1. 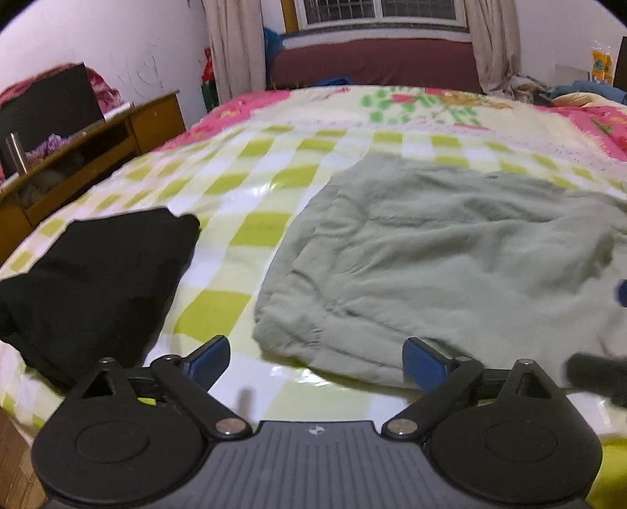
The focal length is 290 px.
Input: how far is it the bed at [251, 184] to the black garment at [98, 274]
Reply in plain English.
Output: The actual distance between the bed at [251, 184] and the black garment at [98, 274] is close to 231 millimeters.
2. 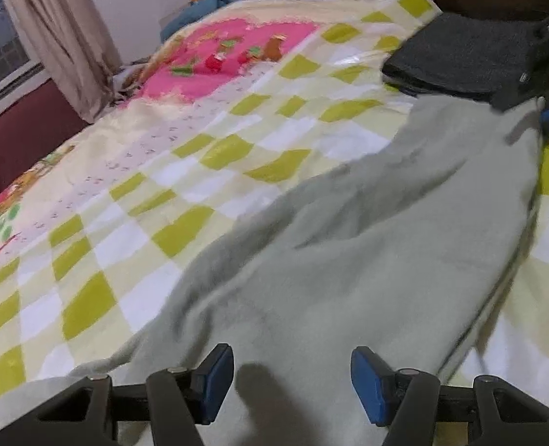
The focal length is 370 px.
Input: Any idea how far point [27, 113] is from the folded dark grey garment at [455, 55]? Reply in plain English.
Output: The distance from point [27, 113] to the folded dark grey garment at [455, 55] is 2107 millimeters.
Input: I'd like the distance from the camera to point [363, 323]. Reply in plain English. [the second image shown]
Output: The camera is separated from point [363, 323] by 165 millimeters.
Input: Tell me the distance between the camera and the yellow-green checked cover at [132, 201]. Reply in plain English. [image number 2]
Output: The camera is separated from the yellow-green checked cover at [132, 201] by 430 millimeters.
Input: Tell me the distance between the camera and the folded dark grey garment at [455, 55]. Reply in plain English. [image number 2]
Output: The camera depth at the folded dark grey garment at [455, 55] is 358 millimeters.
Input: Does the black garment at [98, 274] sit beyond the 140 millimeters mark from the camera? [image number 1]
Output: yep
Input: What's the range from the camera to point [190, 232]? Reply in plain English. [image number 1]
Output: Relative to the camera, point [190, 232] sits at a depth of 309 millimeters.
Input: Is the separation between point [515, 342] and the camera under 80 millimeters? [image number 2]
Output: nope
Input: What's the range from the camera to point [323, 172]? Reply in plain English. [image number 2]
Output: Point [323, 172] has a depth from the camera of 294 millimeters.
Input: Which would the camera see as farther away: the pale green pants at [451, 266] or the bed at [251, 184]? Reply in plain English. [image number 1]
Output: Depth comparison of the pale green pants at [451, 266] and the bed at [251, 184]: the farther is the bed.
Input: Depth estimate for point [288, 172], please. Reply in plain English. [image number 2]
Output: Point [288, 172] appears at a camera distance of 327 millimeters.
